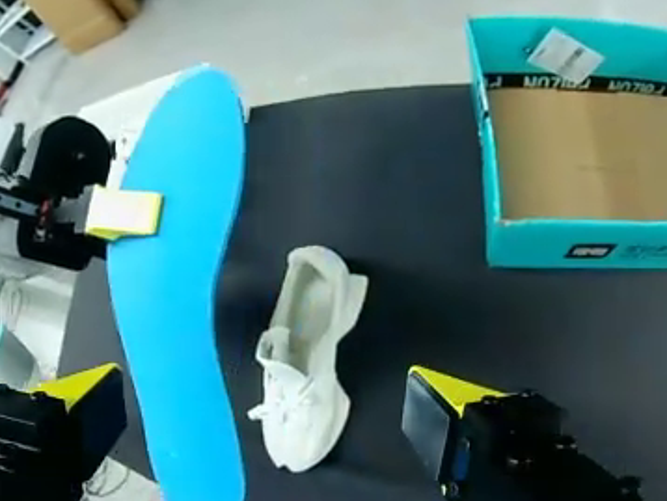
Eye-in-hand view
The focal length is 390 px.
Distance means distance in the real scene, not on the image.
> Can you measure the spot at column 490, row 0 to the spot at column 334, row 140?
approximately 1563 mm
> Depth-wise, which is further back, the spot at column 224, row 324 or the spot at column 289, row 485?
the spot at column 224, row 324
> Report the depth value at the spot at column 490, row 0.
approximately 1522 mm
> From the camera, how far is the spot at column 179, row 125?
approximately 195 mm
> hey which is further back, the spot at column 45, row 351 or the spot at column 334, row 140
the spot at column 45, row 351
> Find the distance between the spot at column 496, row 23 and the camera.
approximately 423 mm
> How far is the spot at column 179, row 125 located from the spot at column 224, row 324?
approximately 444 mm
